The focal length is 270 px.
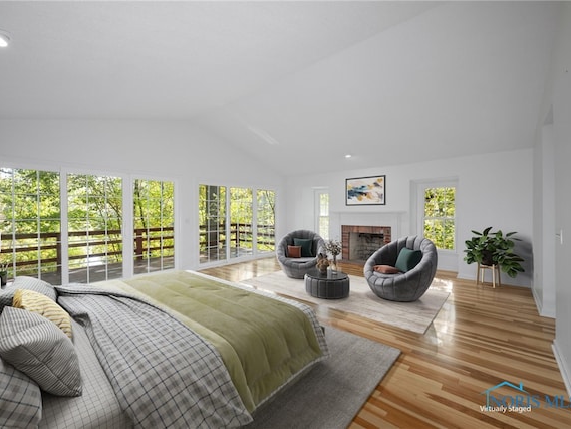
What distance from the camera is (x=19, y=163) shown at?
3.40 m

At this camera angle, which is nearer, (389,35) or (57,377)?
(57,377)

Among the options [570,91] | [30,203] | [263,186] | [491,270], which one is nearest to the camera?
[570,91]

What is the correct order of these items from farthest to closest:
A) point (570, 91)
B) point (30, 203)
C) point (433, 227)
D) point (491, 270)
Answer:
point (433, 227) → point (491, 270) → point (30, 203) → point (570, 91)

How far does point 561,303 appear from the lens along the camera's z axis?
2.25m

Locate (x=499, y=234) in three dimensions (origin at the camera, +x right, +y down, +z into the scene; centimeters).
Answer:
(342, 32, 456)

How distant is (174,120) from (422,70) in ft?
13.7

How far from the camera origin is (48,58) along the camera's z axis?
6.79 feet

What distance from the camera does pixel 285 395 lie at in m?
1.89

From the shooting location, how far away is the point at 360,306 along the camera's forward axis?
3.55m

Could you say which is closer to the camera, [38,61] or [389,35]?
[38,61]

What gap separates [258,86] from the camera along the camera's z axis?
12.7 feet

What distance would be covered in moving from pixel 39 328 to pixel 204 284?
4.88 ft

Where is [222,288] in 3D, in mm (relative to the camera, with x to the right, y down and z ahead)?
(-597, 692, 2501)

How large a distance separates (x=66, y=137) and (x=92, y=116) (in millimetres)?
482

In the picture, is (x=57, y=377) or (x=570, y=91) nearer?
(x=57, y=377)

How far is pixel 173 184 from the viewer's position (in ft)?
17.2

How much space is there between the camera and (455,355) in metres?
2.46

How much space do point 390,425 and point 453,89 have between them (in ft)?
12.6

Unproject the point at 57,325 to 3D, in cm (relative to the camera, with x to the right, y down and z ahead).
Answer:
(-132, 64, 150)

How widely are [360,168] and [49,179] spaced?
5.87 m

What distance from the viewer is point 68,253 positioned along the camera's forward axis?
387 cm

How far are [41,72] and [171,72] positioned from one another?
111 cm
